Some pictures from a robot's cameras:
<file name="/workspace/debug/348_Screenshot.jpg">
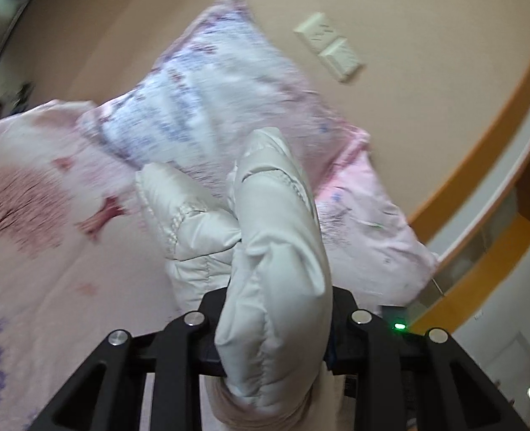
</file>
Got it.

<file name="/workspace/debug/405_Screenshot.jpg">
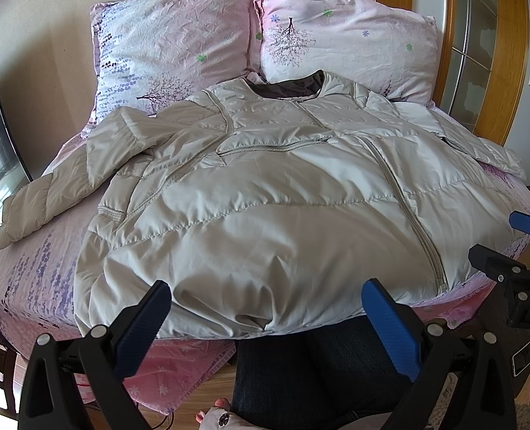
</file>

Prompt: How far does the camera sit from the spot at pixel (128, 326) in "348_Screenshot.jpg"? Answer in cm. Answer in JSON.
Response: {"value_cm": 21.8}

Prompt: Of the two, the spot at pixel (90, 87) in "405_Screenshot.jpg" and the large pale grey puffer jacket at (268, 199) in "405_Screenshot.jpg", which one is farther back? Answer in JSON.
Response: {"value": "spot at pixel (90, 87) in \"405_Screenshot.jpg\""}

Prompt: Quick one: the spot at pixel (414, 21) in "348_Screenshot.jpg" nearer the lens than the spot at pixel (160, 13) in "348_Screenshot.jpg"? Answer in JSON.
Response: {"value": false}

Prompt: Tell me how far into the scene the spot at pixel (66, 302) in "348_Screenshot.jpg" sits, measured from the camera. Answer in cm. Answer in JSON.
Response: {"value_cm": 17.4}

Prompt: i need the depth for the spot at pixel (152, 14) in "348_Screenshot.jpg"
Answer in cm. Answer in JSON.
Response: {"value_cm": 42.3}

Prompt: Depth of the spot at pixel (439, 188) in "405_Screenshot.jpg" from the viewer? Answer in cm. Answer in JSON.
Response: {"value_cm": 20.1}

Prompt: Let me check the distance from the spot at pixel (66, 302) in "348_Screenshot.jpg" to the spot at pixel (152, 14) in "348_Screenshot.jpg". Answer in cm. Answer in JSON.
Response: {"value_cm": 60.9}

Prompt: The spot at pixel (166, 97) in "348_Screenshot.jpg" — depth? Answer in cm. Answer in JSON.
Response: {"value_cm": 42.7}

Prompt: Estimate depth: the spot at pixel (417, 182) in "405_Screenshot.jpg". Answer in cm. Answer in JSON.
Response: {"value_cm": 21.1}

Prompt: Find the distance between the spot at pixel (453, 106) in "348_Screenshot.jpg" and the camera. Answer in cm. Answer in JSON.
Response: {"value_cm": 63.5}

